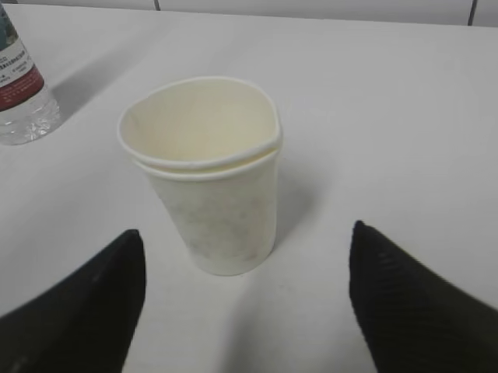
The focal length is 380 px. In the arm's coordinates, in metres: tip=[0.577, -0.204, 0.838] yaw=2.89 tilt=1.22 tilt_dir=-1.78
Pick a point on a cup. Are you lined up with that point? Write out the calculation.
Cup: at (203, 136)
Where the gripper would land if it went straight down: (267, 352)
Gap right in the picture ~ -0.027 m
Gap up in the picture ~ 0.100 m
Picture right, in the arm's axes = (cos(yaw), sin(yaw)) = (cos(2.89), sin(2.89)) = (-0.969, 0.249)
Picture up, in the arm's axes = (-sin(yaw), cos(yaw)) = (-0.249, -0.969)
Move = gap right * picture right + gap up * picture up = -0.027 * (-0.969, 0.249) + 0.100 * (-0.249, -0.969) = (0.001, -0.104) m
Goal = tip + move = (0.577, -0.204) + (0.001, -0.104) = (0.578, -0.308) m
Distance to move = sqrt(0.001**2 + (-0.104)**2) = 0.104 m
Lined up (within 0.02 m)? 0.104 >= 0.02, so no
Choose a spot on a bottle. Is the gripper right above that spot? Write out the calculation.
Bottle: at (29, 116)
Where the gripper would land if it went straight down: (267, 352)
Gap right in the picture ~ -0.198 m
Gap up in the picture ~ 0.212 m
Picture right, in the arm's axes = (cos(yaw), sin(yaw)) = (cos(2.89), sin(2.89)) = (-0.969, 0.249)
Picture up, in the arm's axes = (-sin(yaw), cos(yaw)) = (-0.249, -0.969)
Move = gap right * picture right + gap up * picture up = -0.198 * (-0.969, 0.249) + 0.212 * (-0.249, -0.969) = (0.139, -0.255) m
Goal = tip + move = (0.577, -0.204) + (0.139, -0.255) = (0.716, -0.459) m
Distance to move = sqrt(0.139**2 + (-0.255)**2) = 0.290 m
Lined up (within 0.02 m)? 0.290 >= 0.02, so no
